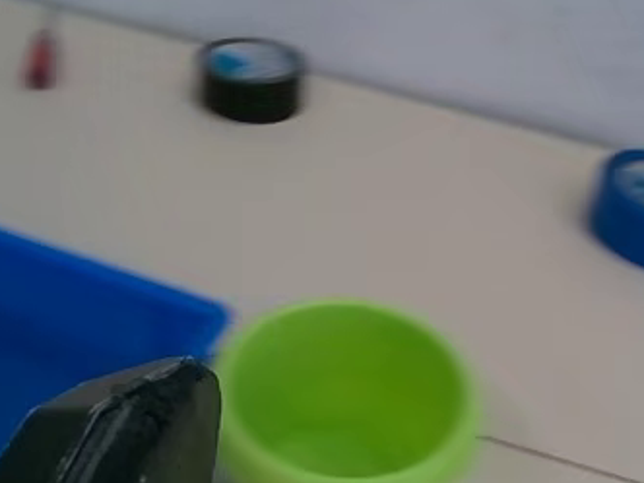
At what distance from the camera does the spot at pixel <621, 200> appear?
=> 53.2 centimetres
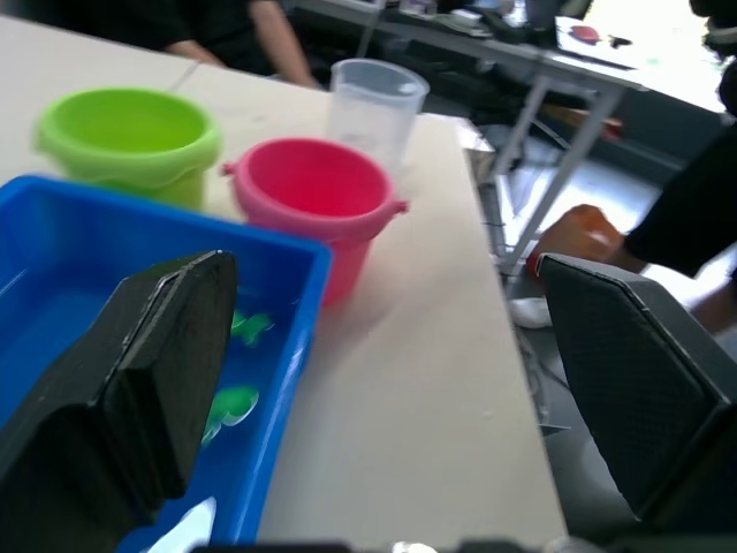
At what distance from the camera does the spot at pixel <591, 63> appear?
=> 99.1 centimetres
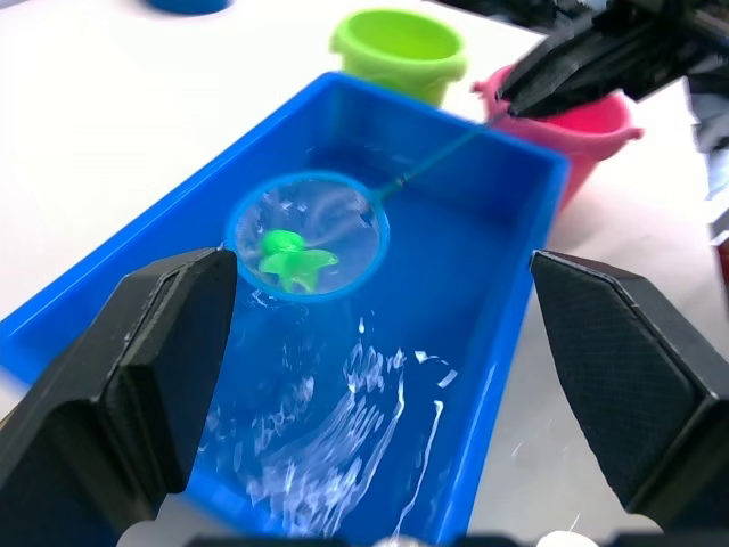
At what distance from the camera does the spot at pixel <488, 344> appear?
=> 21.2 centimetres
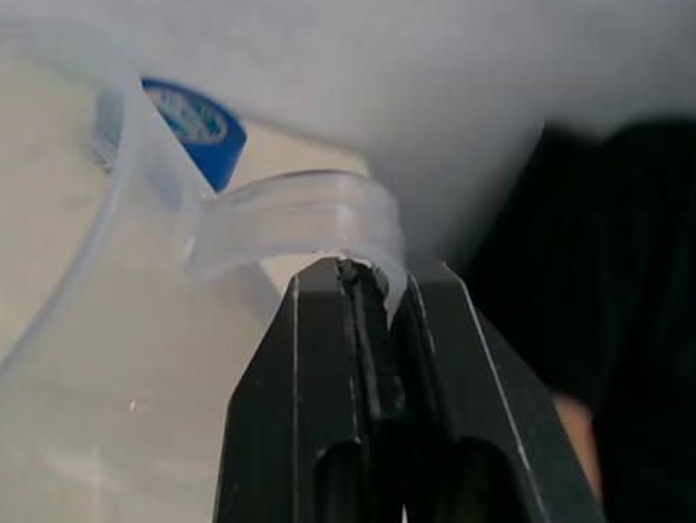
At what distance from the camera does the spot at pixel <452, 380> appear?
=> 6.2 centimetres
